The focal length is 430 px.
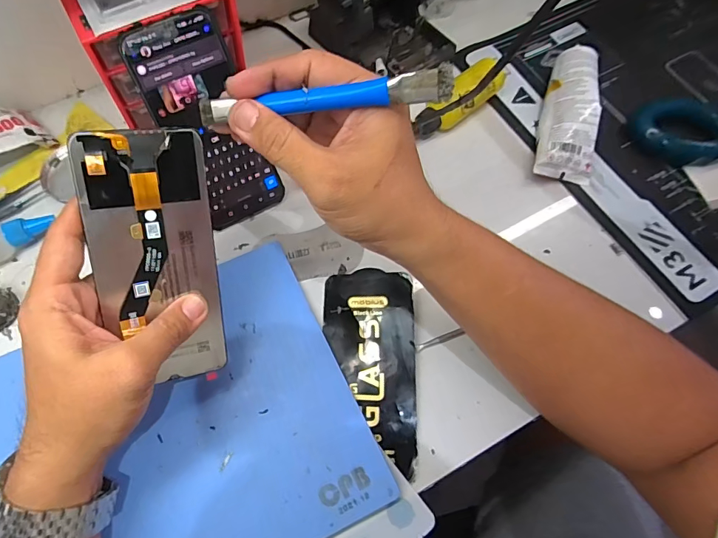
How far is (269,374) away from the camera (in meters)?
0.33

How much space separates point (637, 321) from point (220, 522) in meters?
0.31

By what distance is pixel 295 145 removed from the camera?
221mm

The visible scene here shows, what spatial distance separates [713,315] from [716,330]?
4.2 cm

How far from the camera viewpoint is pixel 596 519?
504 millimetres

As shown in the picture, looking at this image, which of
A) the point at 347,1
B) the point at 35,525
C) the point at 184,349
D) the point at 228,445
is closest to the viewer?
the point at 35,525

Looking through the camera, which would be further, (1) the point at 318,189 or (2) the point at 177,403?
(2) the point at 177,403

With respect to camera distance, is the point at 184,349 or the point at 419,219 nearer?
the point at 419,219

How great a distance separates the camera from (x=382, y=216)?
23.8 centimetres

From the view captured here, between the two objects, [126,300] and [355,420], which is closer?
[126,300]

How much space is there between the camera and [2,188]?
0.37 meters

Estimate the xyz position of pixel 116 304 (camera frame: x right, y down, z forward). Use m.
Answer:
(-0.146, 0.021, 0.246)

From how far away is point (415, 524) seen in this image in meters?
0.31

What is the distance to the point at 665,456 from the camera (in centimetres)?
29.2

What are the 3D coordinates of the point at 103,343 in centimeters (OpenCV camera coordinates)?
(-14.1, 4.1, 22.5)

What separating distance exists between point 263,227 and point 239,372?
0.13m

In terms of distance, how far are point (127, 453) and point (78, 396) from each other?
0.384 feet

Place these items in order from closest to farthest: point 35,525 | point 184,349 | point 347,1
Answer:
point 35,525, point 184,349, point 347,1

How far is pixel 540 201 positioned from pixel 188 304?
0.33 meters

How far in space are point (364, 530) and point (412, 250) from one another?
0.661 feet

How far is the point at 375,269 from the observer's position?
1.229 feet

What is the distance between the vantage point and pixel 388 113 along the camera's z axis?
0.23 metres

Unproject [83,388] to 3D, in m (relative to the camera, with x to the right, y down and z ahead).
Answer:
(-0.139, 0.060, 0.205)
